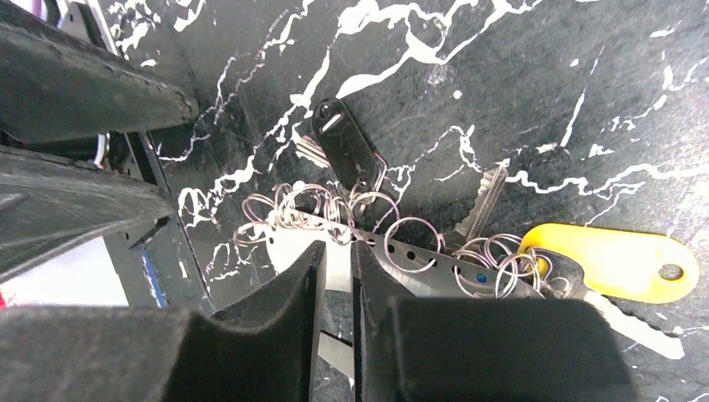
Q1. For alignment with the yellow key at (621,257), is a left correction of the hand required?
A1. No.

